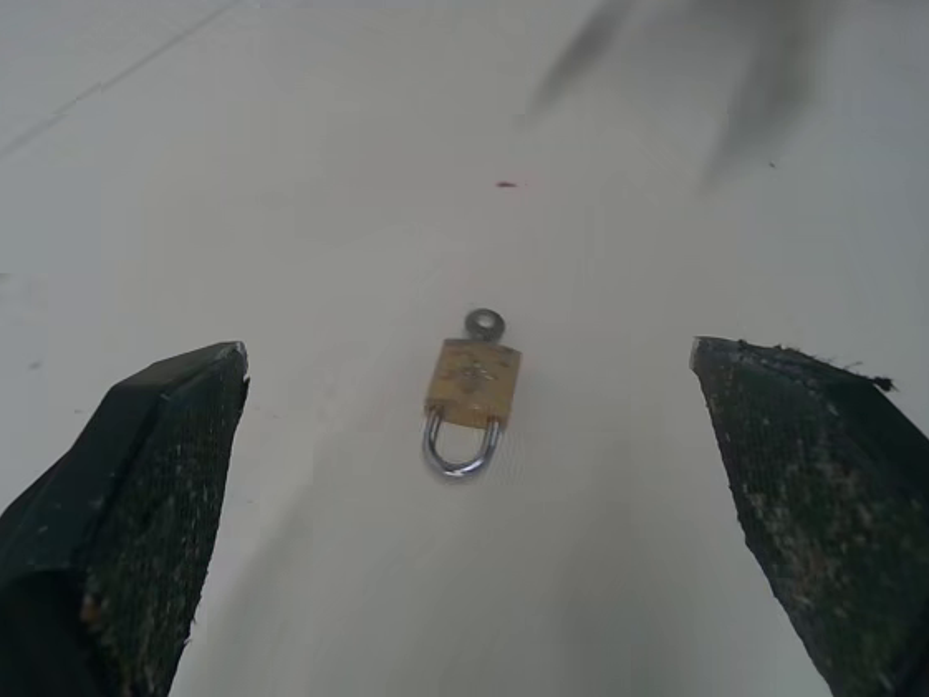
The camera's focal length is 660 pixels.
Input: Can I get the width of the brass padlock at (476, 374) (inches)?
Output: Approximately 1.0in
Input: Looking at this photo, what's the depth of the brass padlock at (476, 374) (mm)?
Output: Approximately 193mm
